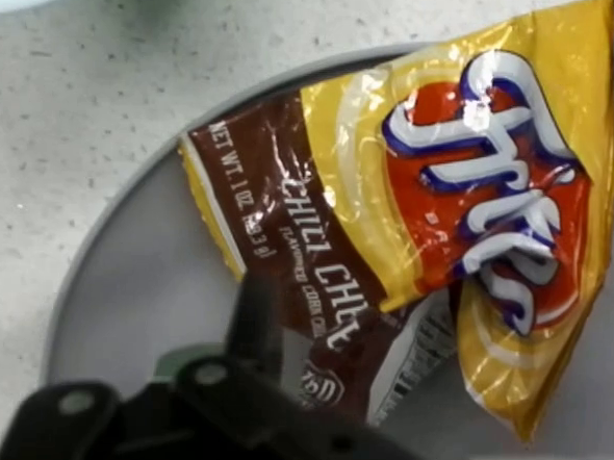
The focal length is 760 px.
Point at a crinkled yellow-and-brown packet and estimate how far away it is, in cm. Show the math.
Location: (399, 182)
Endpoints: (394, 60), (508, 422)
Apparent size = √((508 - 394)² + (422 - 60)²) = 380 px
True size ≈ 10.3 cm
Distance = focal length · true size / apparent size = 760 · 10.3 / 380 = 20.6 cm
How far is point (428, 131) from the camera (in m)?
0.21
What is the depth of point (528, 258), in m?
0.19
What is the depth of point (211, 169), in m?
0.23
